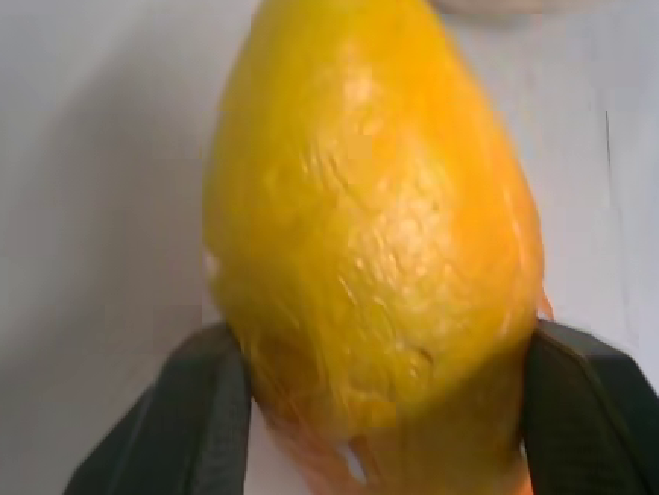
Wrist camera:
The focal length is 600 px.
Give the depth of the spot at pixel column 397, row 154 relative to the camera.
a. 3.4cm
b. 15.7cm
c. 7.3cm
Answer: c
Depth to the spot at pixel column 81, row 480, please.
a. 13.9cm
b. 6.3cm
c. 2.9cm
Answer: b
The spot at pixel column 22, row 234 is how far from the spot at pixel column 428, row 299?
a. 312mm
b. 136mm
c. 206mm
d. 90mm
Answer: d
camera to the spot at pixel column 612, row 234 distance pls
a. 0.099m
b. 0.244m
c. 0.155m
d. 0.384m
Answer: b
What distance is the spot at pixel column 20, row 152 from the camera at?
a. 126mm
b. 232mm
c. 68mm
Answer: a
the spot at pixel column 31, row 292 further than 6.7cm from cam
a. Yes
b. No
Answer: a
